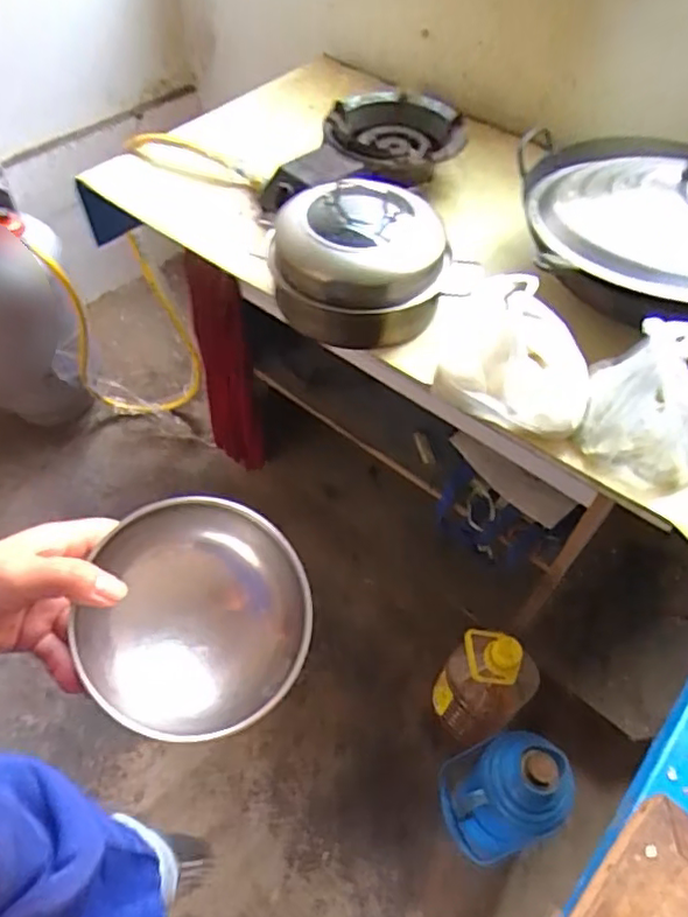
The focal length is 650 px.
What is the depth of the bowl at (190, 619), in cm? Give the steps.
Edge pixels: (190, 495), (190, 743)
Real size ≈ 15.7 cm
Size in the image = 743 - 495 = 248 px
Depth = focal length * real size / size in the image = 650 * 15.7 / 248 = 41.1 cm
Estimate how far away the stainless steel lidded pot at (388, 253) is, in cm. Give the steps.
Edge pixels: (270, 269), (482, 269)
Real size ≈ 31.3 cm
Size in the image = 482 - 270 = 212 px
Depth = focal length * real size / size in the image = 650 * 31.3 / 212 = 96.0 cm
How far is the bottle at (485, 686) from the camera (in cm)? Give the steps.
Edge pixels: (520, 643), (442, 726)
Real size ≈ 21.3 cm
Size in the image = sqrt((520 - 442)^2 + (726 - 643)^2) = 114 px
Depth = focal length * real size / size in the image = 650 * 21.3 / 114 = 121.4 cm
